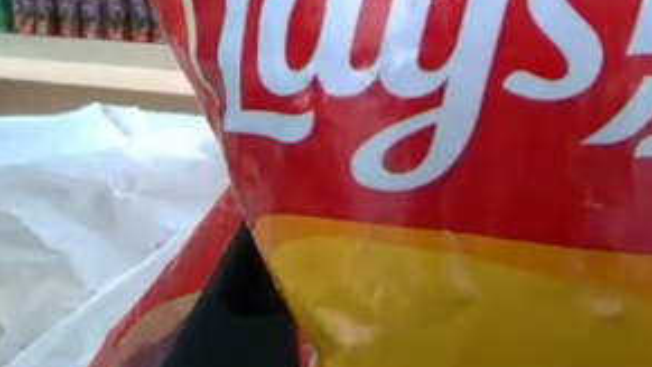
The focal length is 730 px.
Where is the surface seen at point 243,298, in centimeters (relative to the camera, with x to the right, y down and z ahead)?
(-0.9, 1.3, 9.1)

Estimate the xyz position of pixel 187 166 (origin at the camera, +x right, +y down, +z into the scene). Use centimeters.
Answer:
(-9.0, -1.2, 51.9)

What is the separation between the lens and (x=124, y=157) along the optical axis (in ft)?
1.717

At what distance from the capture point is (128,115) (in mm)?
526

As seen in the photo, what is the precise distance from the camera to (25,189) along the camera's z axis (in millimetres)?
524

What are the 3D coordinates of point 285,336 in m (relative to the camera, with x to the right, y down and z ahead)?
(-0.004, 0.017, 0.084)

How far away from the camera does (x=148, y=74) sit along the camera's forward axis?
0.630 metres

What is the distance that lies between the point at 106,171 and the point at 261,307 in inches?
18.03

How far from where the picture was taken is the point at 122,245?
1.741ft

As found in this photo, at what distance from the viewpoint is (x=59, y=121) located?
20.24 inches

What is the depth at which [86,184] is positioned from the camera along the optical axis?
1.737 feet

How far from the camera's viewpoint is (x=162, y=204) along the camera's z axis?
1.714 feet

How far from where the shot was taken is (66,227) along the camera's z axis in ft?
1.768
